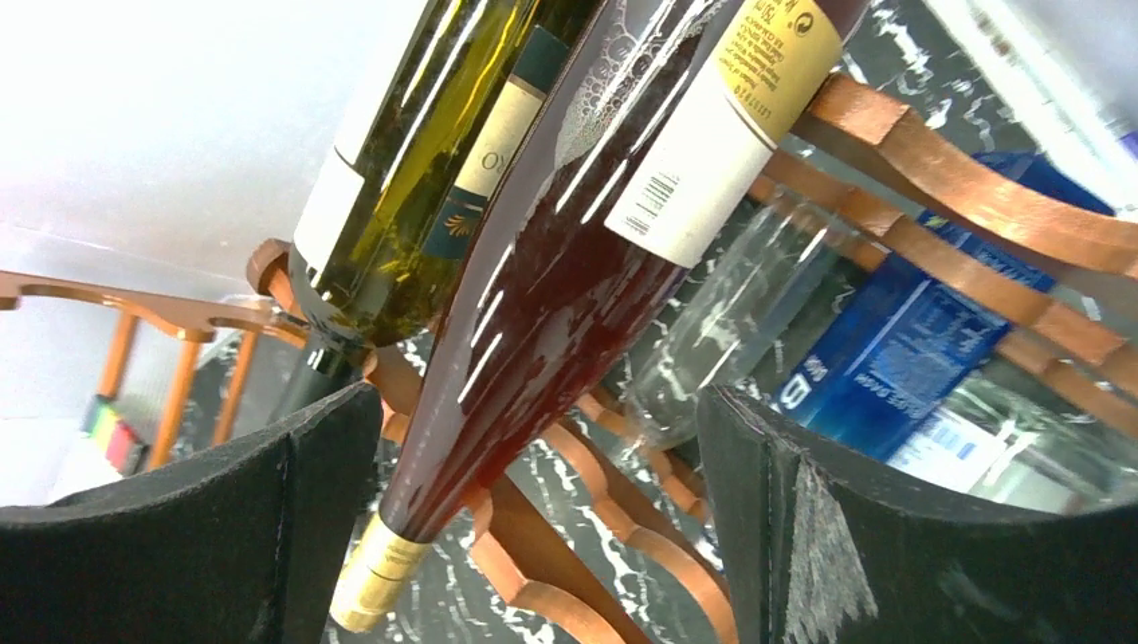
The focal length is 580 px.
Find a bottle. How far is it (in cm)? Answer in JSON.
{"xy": [662, 126], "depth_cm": 16.4}
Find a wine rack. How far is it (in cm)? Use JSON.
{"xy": [1080, 244], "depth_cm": 15.6}
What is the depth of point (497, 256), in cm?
19.2
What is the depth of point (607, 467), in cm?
35.3
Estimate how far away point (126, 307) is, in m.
0.553
